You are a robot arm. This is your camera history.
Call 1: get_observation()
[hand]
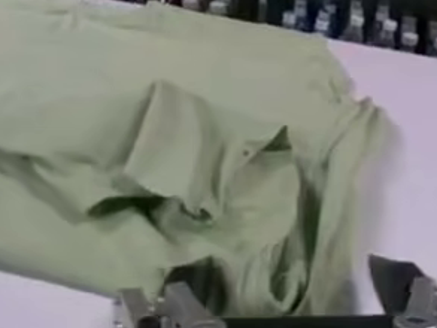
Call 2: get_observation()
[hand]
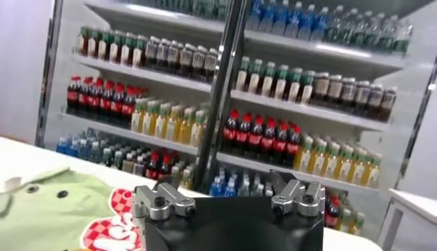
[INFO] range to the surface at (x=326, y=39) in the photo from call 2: 125.8 centimetres
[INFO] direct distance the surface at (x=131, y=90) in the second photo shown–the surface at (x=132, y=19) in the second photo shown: 45.6 centimetres
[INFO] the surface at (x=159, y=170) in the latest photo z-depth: 131.3 centimetres
